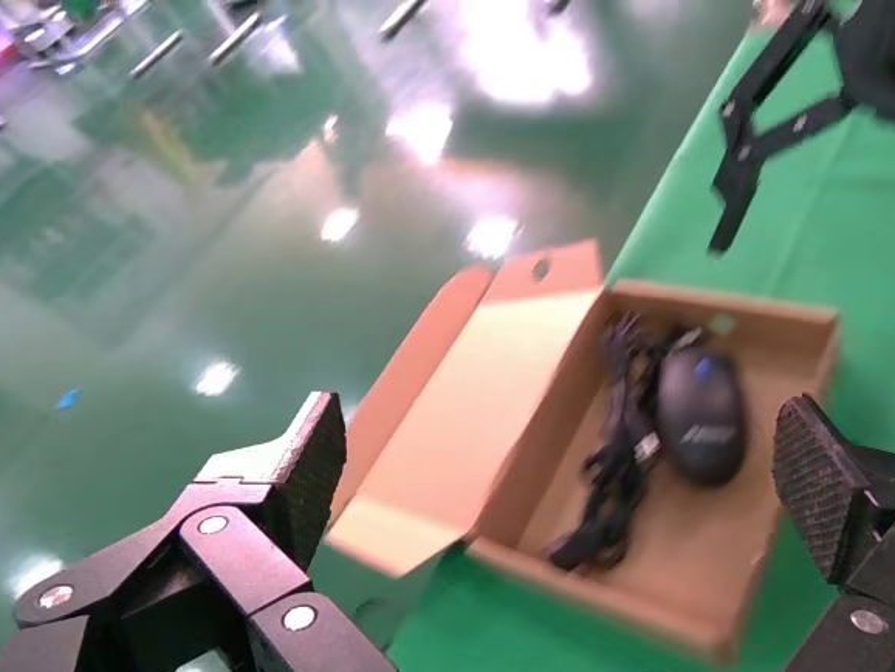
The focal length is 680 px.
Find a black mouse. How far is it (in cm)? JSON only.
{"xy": [702, 401], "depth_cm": 44.7}
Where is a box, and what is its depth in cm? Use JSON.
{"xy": [474, 429], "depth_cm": 57.7}
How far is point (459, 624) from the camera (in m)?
0.48
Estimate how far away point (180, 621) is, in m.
0.10
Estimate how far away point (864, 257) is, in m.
0.53
